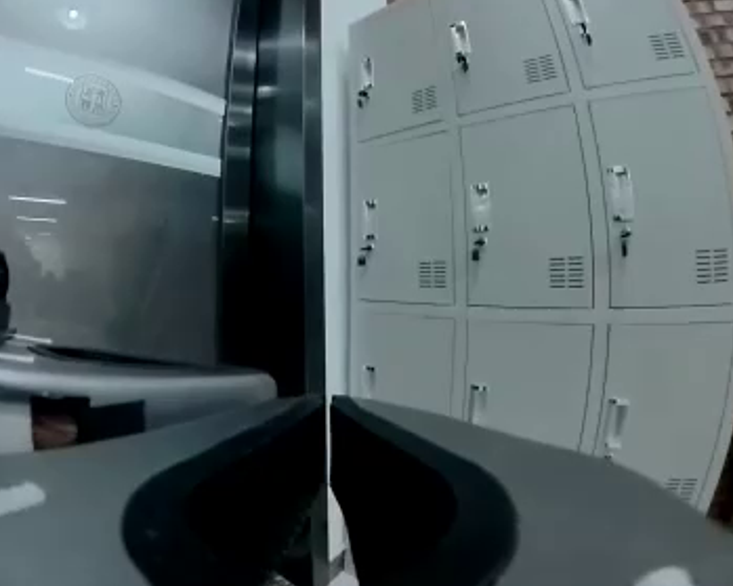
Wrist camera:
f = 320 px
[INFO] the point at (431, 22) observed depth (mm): 661
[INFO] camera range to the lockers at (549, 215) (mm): 589
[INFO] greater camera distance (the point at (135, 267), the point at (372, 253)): point at (372, 253)
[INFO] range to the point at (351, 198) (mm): 850
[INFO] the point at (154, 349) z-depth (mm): 639
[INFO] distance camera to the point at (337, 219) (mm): 836
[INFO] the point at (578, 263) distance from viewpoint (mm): 566
